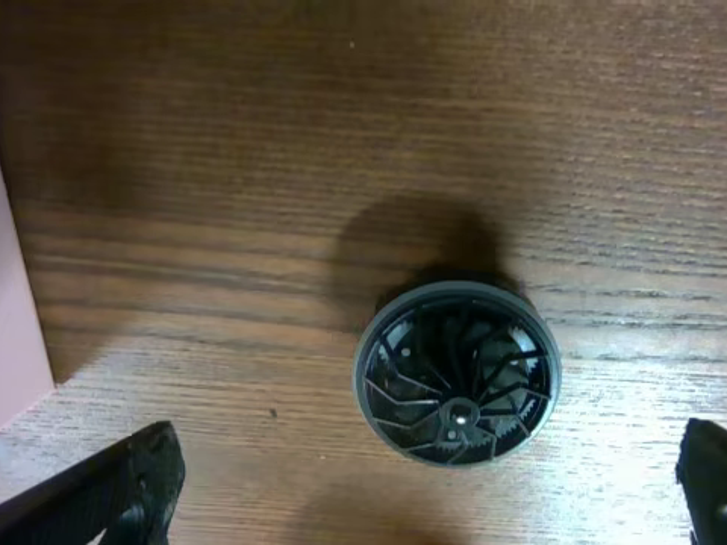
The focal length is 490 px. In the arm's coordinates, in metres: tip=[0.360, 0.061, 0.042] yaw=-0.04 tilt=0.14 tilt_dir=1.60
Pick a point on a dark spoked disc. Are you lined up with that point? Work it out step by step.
Dark spoked disc: pixel (458, 376)
Spot straight below the gripper: (419, 381)
Gap right in the image: about 0.009 m
Gap up in the image: about 0.001 m
Image right, in the arm's axes = (cos(yaw), sin(yaw)) = (cos(-0.04), sin(-0.04)) = (0.999, -0.040)
Image up, in the arm's axes = (-sin(yaw), cos(yaw)) = (0.040, 0.999)
Move = gap right * image right + gap up * image up = 0.009 * (0.999, -0.040) + 0.001 * (0.040, 0.999) = (0.009, 0.001) m
Goal = tip + move = (0.360, 0.061) + (0.009, 0.001) = (0.369, 0.062) m
Length of the move = sqrt(0.009^2 + 0.001^2) = 0.009 m
Lined up (within 0.02 m)? 0.009 < 0.02, so yes
